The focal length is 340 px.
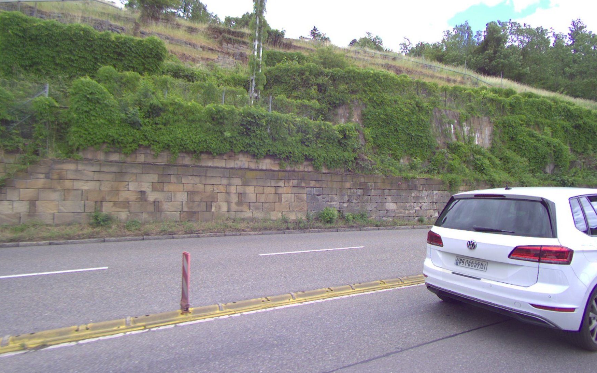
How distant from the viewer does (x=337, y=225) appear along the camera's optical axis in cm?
1254

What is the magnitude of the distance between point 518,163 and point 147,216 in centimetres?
1965

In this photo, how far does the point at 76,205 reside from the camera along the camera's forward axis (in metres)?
9.02

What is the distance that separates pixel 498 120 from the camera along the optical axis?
20633 mm

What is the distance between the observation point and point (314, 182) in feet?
42.9

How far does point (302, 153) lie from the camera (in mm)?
13274

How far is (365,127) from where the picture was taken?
16.3 meters

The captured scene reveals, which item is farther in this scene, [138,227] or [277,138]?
[277,138]

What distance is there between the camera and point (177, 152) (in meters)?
10.8

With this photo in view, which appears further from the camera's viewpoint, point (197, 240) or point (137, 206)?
point (137, 206)

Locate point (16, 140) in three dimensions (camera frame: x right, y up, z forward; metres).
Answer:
(-7.79, 1.23, 9.07)

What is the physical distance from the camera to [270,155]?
1264 centimetres

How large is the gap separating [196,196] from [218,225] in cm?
119

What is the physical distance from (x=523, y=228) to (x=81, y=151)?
10.5 m

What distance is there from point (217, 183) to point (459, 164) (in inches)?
523

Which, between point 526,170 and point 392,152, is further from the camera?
point 526,170

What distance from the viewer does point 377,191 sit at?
1447 centimetres

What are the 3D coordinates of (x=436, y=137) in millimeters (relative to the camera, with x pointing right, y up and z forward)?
(7394, 2559, 18305)

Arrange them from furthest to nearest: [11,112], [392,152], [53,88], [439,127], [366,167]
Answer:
[439,127] > [392,152] > [366,167] > [53,88] > [11,112]

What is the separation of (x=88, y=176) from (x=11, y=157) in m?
1.96

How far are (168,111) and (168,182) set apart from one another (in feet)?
7.42

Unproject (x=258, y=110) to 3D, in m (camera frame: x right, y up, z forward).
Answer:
(-1.45, 2.61, 12.03)

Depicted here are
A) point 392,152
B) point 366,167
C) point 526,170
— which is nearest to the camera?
point 366,167
